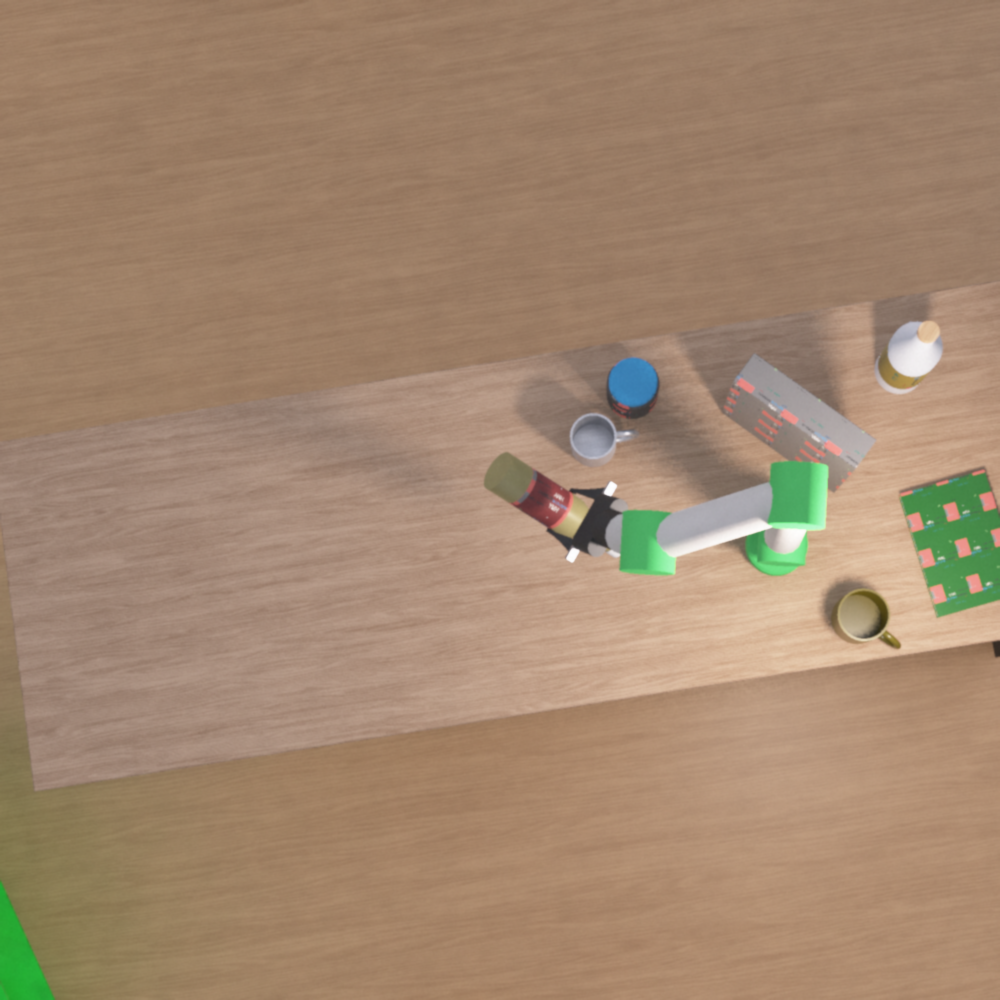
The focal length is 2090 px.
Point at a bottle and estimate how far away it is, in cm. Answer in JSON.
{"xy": [909, 356], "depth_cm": 306.1}
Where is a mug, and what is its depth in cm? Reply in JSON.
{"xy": [863, 618], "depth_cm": 322.7}
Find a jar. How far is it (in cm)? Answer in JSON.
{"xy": [632, 388], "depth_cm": 317.6}
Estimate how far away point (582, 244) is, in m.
4.220
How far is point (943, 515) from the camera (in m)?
3.229
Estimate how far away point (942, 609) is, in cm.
321.1
